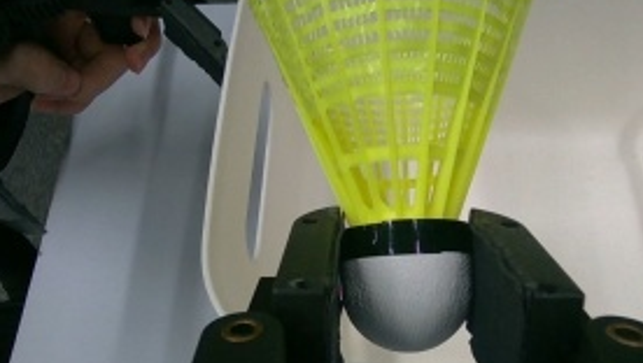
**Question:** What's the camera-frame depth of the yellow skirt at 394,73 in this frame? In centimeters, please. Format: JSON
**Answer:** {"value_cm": 9.0}

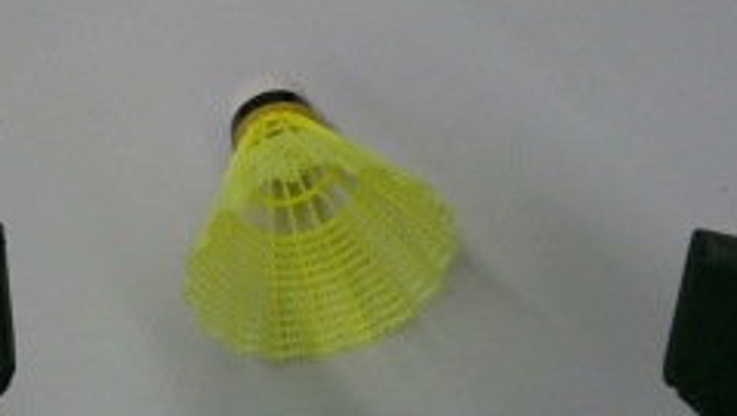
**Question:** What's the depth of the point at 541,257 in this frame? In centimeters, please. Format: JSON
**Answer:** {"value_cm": 19.3}

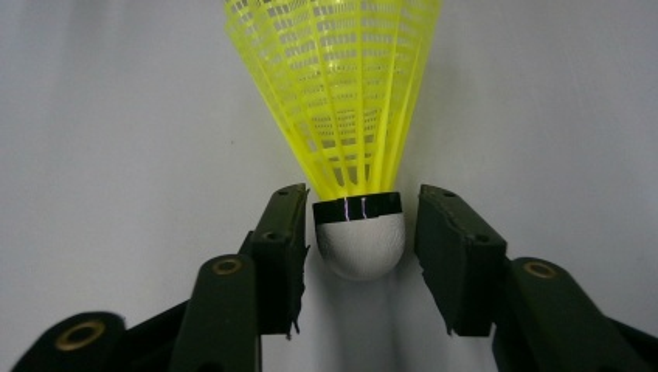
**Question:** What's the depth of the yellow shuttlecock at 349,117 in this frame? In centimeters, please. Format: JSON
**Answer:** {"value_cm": 8.3}

